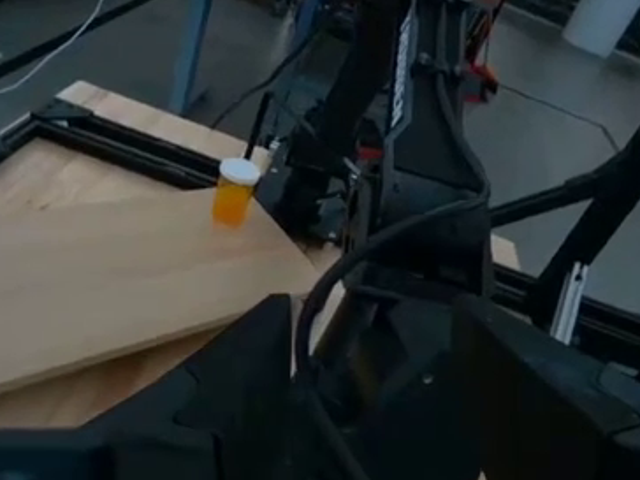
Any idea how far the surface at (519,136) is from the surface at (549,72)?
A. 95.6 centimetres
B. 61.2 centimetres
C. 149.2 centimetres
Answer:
C. 149.2 centimetres
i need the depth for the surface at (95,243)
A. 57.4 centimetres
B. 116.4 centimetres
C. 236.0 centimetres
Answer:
A. 57.4 centimetres
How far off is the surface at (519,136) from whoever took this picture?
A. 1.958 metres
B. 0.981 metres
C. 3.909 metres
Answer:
C. 3.909 metres
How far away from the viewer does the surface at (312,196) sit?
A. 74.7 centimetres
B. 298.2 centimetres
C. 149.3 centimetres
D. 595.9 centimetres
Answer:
A. 74.7 centimetres
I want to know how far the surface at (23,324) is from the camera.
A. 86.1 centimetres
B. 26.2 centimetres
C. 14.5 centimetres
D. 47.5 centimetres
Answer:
D. 47.5 centimetres
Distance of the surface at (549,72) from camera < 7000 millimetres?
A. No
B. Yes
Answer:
B. Yes
